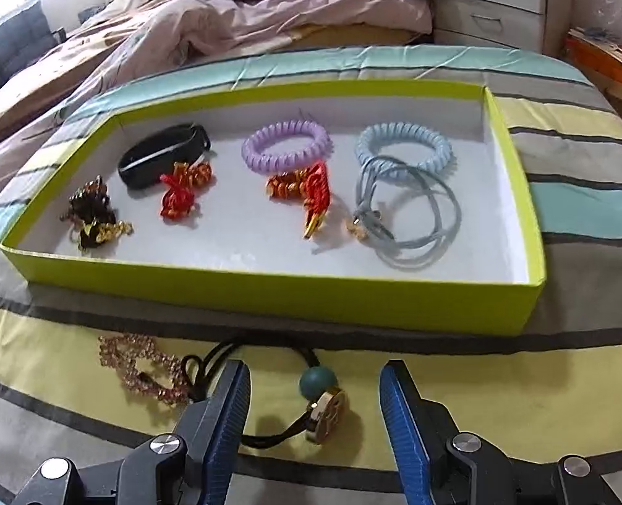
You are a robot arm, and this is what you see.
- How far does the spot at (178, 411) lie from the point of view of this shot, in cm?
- approx. 13.1 cm
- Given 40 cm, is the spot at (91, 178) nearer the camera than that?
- yep
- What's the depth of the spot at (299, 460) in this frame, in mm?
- approx. 113 mm
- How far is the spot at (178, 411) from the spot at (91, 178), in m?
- approx. 0.203 m
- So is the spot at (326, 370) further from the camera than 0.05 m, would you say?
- yep
